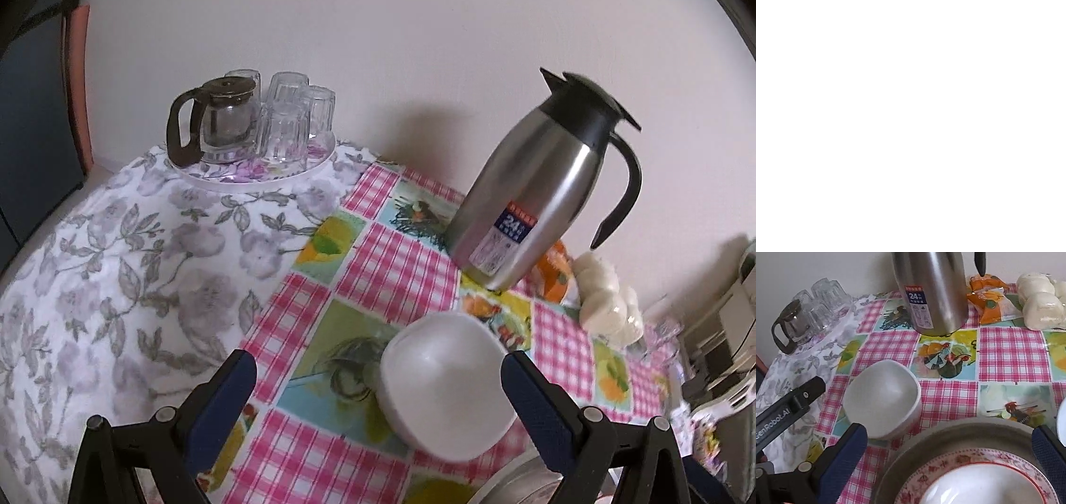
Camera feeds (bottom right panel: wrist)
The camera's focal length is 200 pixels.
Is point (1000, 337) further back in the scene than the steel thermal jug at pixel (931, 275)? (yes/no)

yes

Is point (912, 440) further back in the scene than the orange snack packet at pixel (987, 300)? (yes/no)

no

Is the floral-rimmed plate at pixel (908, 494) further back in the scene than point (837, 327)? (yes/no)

no

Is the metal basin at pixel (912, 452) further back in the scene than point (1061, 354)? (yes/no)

no

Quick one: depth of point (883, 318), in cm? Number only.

46.6

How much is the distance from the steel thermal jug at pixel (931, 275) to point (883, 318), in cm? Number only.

21.0

